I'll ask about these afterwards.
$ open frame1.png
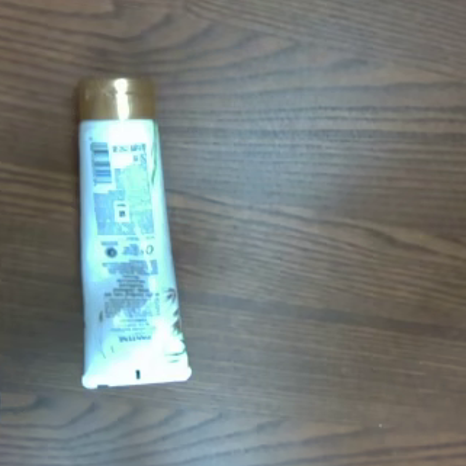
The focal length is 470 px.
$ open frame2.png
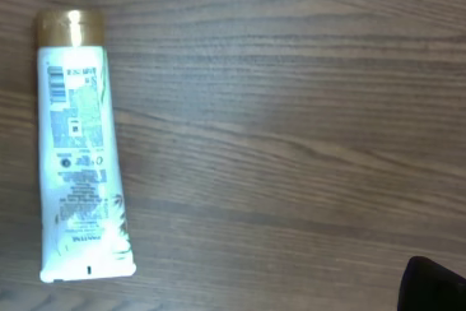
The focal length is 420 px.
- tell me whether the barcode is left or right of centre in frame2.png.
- Left
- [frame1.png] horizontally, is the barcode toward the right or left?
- Left
